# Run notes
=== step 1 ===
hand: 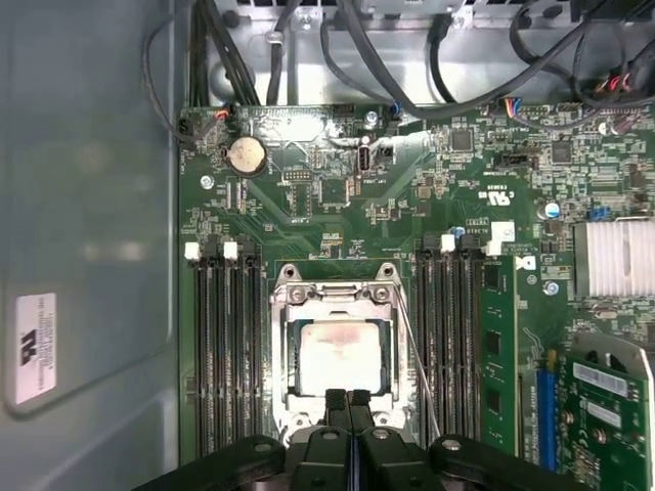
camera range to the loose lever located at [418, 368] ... 0.226 m.
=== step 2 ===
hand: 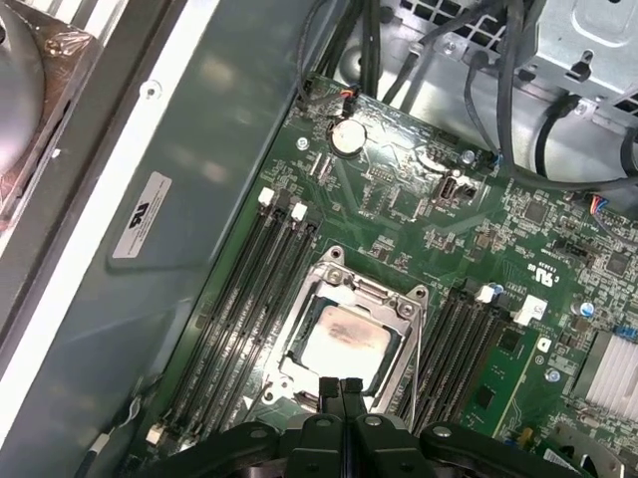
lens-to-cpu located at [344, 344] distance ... 0.227 m.
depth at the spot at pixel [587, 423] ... 0.232 m.
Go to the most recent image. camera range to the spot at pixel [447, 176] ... 0.229 m.
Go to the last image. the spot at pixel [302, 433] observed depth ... 0.108 m.
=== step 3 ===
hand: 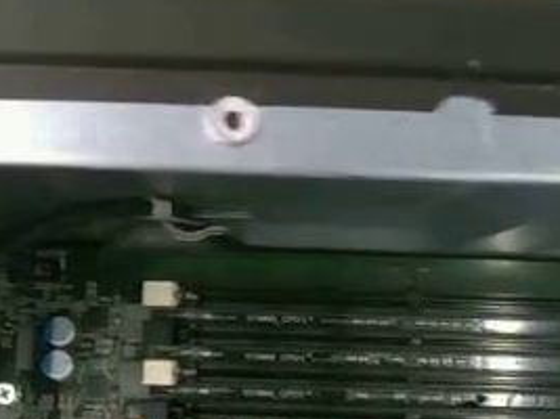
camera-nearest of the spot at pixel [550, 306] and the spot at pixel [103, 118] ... The spot at pixel [103, 118].
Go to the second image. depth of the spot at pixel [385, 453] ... 0.094 m.
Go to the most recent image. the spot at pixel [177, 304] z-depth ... 0.216 m.
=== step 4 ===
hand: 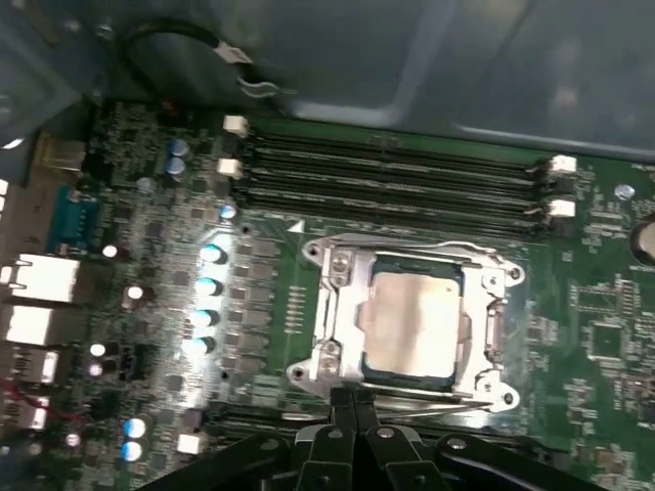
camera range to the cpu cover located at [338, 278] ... 0.183 m.
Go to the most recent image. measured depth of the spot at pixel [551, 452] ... 0.167 m.
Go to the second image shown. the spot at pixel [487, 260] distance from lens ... 0.238 m.
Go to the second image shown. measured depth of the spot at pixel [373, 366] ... 0.227 m.
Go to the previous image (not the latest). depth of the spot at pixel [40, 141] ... 0.081 m.
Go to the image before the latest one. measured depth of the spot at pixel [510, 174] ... 0.087 m.
